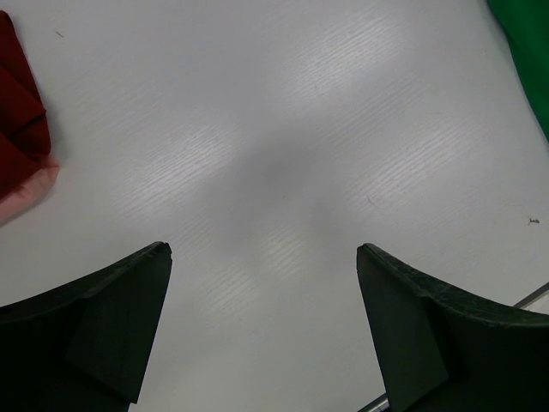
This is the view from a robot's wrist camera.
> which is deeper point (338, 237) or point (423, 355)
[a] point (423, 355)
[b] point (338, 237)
[b] point (338, 237)
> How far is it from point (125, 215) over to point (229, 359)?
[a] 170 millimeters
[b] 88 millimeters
[a] 170 millimeters
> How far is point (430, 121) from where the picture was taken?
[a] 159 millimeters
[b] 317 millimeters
[b] 317 millimeters
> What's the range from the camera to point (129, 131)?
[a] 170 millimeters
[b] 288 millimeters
[b] 288 millimeters
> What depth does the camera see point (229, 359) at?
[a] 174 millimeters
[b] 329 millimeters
[b] 329 millimeters
